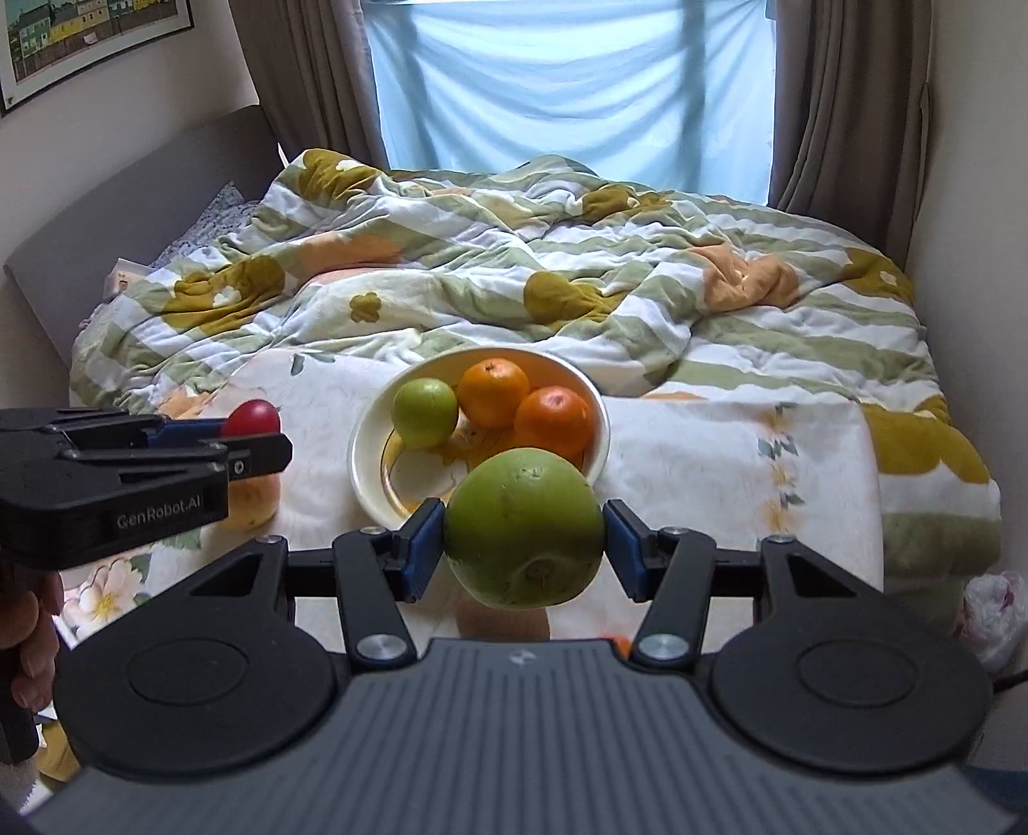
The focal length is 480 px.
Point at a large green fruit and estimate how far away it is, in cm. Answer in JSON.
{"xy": [522, 517], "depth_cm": 12.0}
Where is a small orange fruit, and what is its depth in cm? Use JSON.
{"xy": [494, 386], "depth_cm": 36.6}
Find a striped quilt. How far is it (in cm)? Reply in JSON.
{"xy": [669, 294], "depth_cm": 74.5}
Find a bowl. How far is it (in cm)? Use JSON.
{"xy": [390, 476], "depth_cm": 36.6}
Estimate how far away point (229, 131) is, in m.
1.24
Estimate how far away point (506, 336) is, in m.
0.79
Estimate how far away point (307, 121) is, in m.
1.34
